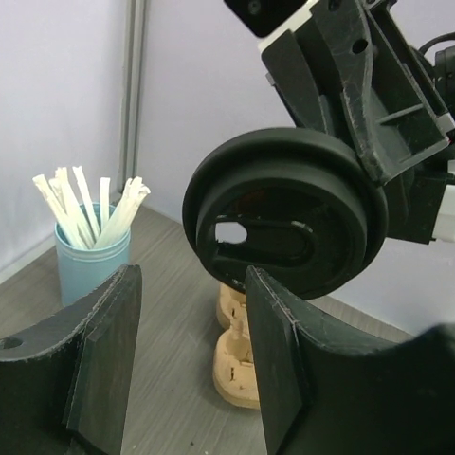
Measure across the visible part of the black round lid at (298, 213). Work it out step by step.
Physical size ≈ 8.5 cm
Edge pixels: (184, 200), (386, 223)
Size in pixels = sqrt((386 - 184)^2 + (223 - 200)^2) = 203 px
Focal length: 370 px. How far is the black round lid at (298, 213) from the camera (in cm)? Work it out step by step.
Depth = focal length * physical size / size in pixels = 370 * 8.5 / 203 = 15.5 cm
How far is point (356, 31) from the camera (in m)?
0.180
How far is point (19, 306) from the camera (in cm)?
58.4
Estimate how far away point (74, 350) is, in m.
0.071
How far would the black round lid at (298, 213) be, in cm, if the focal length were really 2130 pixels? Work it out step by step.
Depth = focal length * physical size / size in pixels = 2130 * 8.5 / 203 = 89.2 cm
